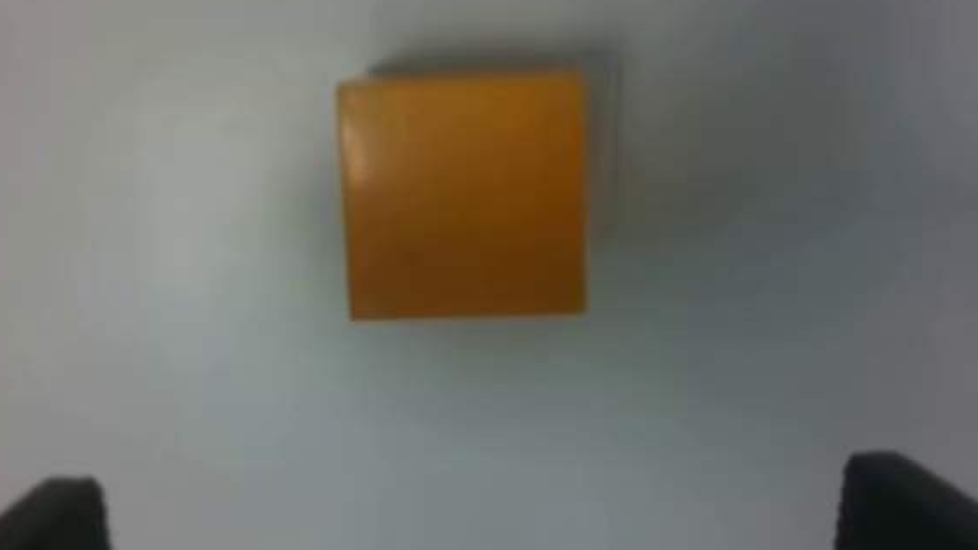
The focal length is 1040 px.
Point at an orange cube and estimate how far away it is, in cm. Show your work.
Position in the image: (464, 194)
Edges: (342, 200), (588, 189)
Size in the image = √((588 - 342)² + (200 - 189)²) = 246 px
Actual size ≈ 4.0 cm
Depth = focal length × actual size / size in the image = 1040 × 4.0 / 246 = 16.9 cm
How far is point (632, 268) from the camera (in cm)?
21.0
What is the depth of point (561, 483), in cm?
22.1
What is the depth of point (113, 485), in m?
0.227
